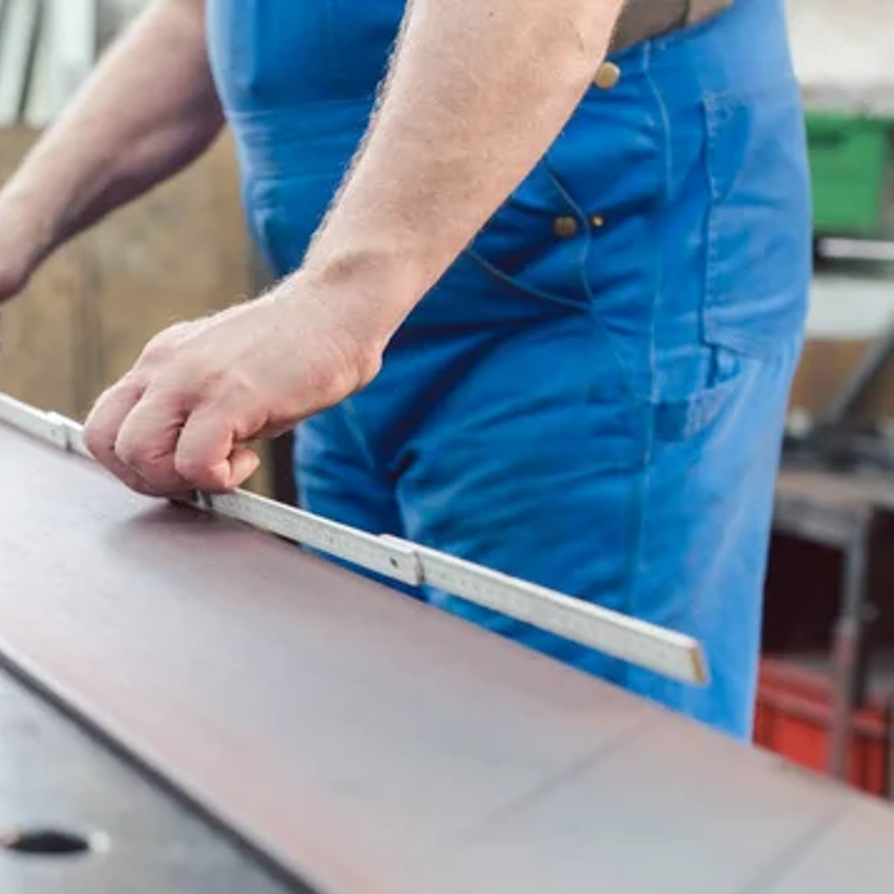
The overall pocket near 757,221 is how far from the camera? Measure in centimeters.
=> I'd estimate 145.3 cm.
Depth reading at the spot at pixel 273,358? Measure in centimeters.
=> Around 118.4 cm.
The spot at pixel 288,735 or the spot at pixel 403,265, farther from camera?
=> The farther one is the spot at pixel 403,265.
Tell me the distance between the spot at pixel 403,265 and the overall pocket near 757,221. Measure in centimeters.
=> Just about 31.9 cm.
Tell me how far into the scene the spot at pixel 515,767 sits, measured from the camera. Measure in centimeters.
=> Looks like 91.9 cm.
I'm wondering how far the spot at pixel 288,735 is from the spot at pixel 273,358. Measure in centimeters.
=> About 28.0 cm apart.
